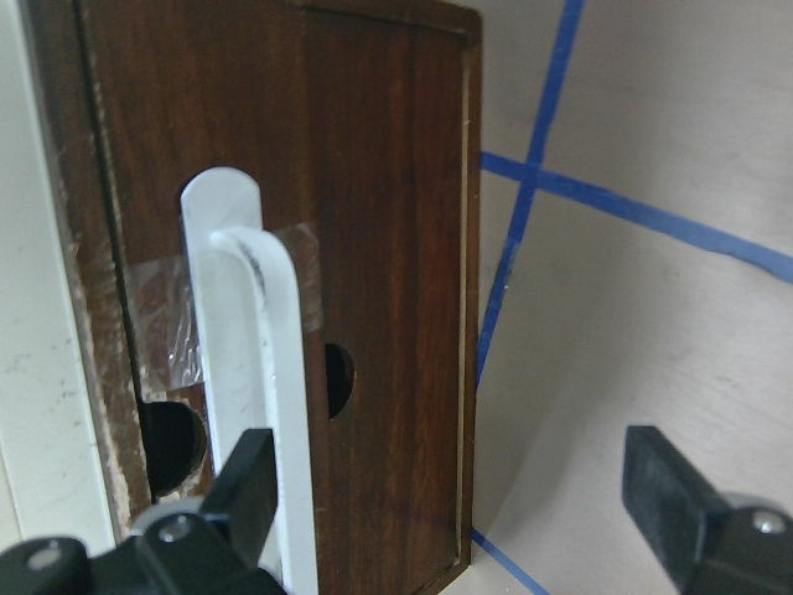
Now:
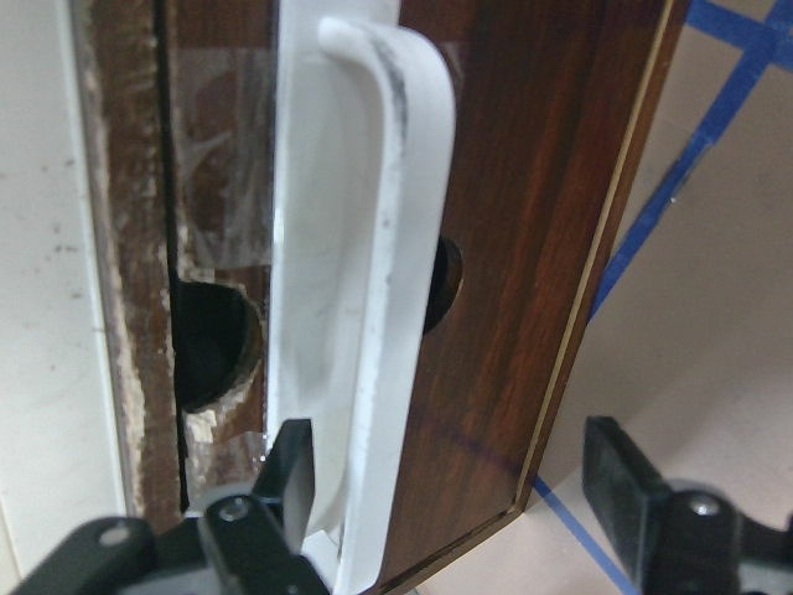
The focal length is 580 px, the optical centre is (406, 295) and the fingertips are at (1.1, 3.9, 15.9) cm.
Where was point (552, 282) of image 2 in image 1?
[433, 361]
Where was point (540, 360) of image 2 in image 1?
[443, 424]
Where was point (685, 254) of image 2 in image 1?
[524, 324]
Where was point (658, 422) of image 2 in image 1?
[542, 456]
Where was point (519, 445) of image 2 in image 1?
[446, 501]
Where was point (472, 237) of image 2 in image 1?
[355, 340]
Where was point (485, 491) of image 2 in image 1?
[424, 546]
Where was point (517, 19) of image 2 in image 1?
[349, 197]
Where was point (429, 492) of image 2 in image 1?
[371, 551]
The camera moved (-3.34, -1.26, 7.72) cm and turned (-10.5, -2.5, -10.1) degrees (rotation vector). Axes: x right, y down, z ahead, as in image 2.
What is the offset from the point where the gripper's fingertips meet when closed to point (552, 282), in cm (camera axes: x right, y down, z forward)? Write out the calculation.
In image 1: (433, 361)
Lens distortion: small
With the camera's turn undone = (433, 361) rotated by (10.5, 2.5, 10.1) degrees = (456, 261)
Shift in x = 456 - 552 = -96 px
Pixels from centre = 456 - 406 = 50 px
Depth = (focal length * move right - pixels from centre * move ahead) / shift = (580 * (-3.34) - 50 * 7.72) / (-96) = (-1937.2 - 386) / (-96) = -2323.2 / (-96) = 24.2 cm
Right of the camera = (x - centre x) * depth / focal length = (552 - 406) * 24.2 / 580 = 6.1 cm
Down from the camera = (y - centre y) * depth / focal length = (282 - 295) * 24.2 / 580 = -0.5 cm
Offset = (right, down, depth) - fingertips = (6.1, -0.5, 24.2) - (1.1, 3.9, 15.9) = (5.0, -4.4, 8.3) cm
Between the fingers? no
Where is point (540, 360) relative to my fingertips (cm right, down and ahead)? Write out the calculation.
In image 1: (443, 424)
Lens distortion: small
With the camera's turn undone = (443, 424) rotated by (10.5, 2.5, 10.1) degrees = (454, 323)
Shift in x = 454 - 540 = -86 px
Pixels from centre = 454 - 406 = 48 px
Depth = (focal length * move right - pixels from centre * move ahead) / shift = (580 * (-3.34) - 48 * 7.72) / (-86) = (-1937.2 - 370.56) / (-86) = -2307.76 / (-86) = 26.8 cm
Right of the camera = (x - centre x) * depth / focal length = (540 - 406) * 26.8 / 580 = 6.2 cm
Down from the camera = (y - centre y) * depth / focal length = (360 - 295) * 26.8 / 580 = 3.0 cm
Offset = (right, down, depth) - fingertips = (6.2, 3.0, 26.8) - (1.1, 3.9, 15.9) = (5.1, -0.9, 10.9) cm
Between the fingers? no
